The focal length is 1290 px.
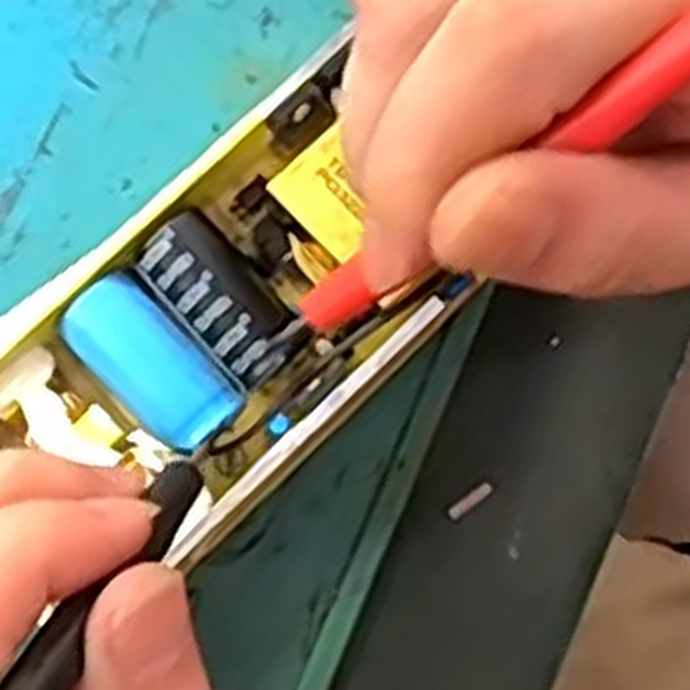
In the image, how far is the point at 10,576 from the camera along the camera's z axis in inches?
6.78

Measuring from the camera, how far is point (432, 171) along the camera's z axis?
0.185 metres

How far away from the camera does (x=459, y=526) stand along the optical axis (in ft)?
0.889

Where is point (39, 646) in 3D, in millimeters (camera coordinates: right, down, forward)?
(-42, 41, 177)

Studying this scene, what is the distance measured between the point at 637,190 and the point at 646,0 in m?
0.027

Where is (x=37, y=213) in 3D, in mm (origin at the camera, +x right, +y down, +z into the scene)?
(-66, -28, 273)

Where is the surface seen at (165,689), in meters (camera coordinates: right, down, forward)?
(-0.026, 0.049, 0.187)

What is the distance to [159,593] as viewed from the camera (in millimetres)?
184

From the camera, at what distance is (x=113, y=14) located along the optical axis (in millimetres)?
281

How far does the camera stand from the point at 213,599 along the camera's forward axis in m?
0.262

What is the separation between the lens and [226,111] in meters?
0.279

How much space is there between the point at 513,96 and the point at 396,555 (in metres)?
0.121

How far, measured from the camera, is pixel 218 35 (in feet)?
0.925

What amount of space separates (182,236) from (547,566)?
101 mm

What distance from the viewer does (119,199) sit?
274 millimetres
